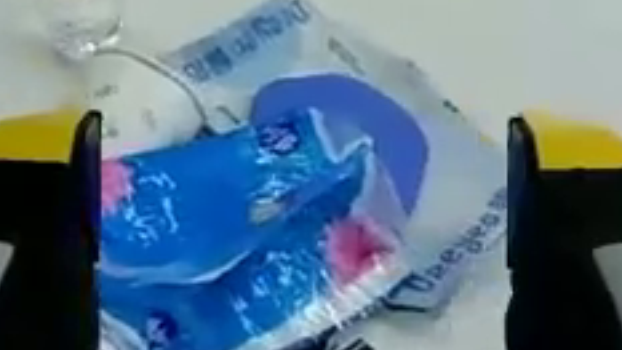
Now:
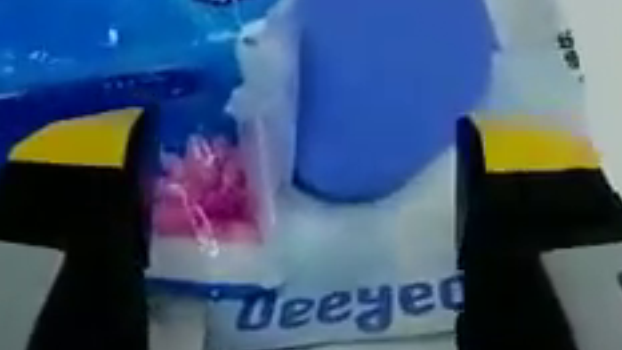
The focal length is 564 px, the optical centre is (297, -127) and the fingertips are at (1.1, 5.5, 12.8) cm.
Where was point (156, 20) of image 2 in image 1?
[283, 174]
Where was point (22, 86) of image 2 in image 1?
[249, 246]
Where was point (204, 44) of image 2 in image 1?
[322, 172]
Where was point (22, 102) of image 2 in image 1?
[240, 264]
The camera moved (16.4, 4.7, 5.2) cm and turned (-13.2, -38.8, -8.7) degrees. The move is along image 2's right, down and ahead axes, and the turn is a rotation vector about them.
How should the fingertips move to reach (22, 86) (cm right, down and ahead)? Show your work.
Match in image 1: (249, 246)
Lens distortion: large, but it has little effect on this depth
Without the rotation = (249, 246) rotated by (13.2, 38.8, 8.7) degrees = (601, 137)
Shift in x = 601 - 22 = 579 px
Pixels from centre = 601 - 297 = 304 px
Depth = (focal length · move right - pixels from centre · move ahead) / shift = (564 · 16.4 - 304 · 5.2) / 579 = (9249.6 - 1580.8) / 579 = 7668.8 / 579 = 13.2 cm
Right of the camera ≈ -7.5 cm
Down from the camera ≈ 5.8 cm
From the fingertips = (right, down, depth) - fingertips = (-7.5, 5.8, 13.2) - (1.1, 5.5, 12.8) = (-8.6, 0.3, 0.4) cm
Between the fingers? no
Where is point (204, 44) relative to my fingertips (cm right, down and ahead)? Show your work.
Match in image 1: (322, 172)
Lens distortion: large, but it has little effect on this depth
Without the rotation = (322, 172) rotated by (13.2, 38.8, 8.7) degrees = (711, 107)
Shift in x = 711 - 204 = 507 px
Pixels from centre = 711 - 297 = 414 px
Depth = (focal length · move right - pixels from centre · move ahead) / shift = (564 · 16.4 - 414 · 5.2) / 507 = (9249.6 - 2152.8) / 507 = 7096.8 / 507 = 14.0 cm
Right of the camera ≈ -2.4 cm
Down from the camera ≈ 4.4 cm
From the fingertips = (right, down, depth) - fingertips = (-2.4, 4.4, 14.0) - (1.1, 5.5, 12.8) = (-3.5, -1.1, 1.2) cm
Between the fingers? maybe
